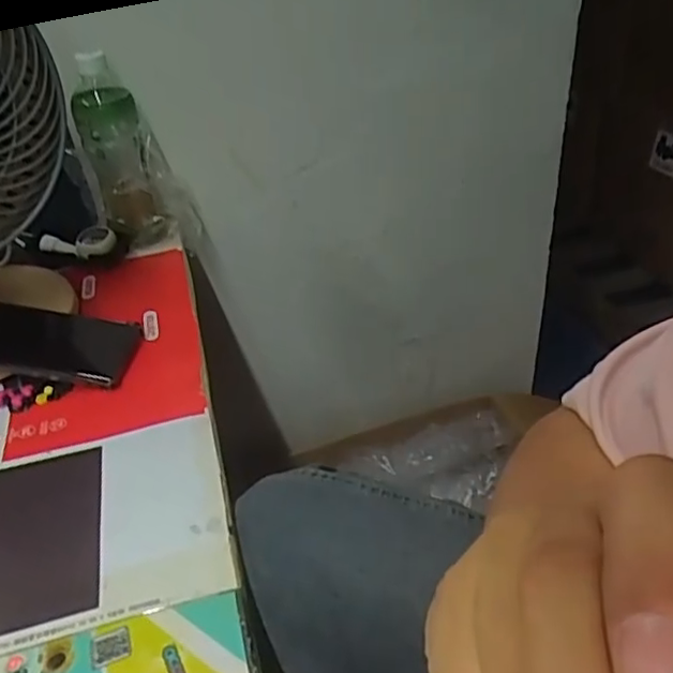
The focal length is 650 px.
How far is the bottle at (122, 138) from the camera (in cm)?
68.8
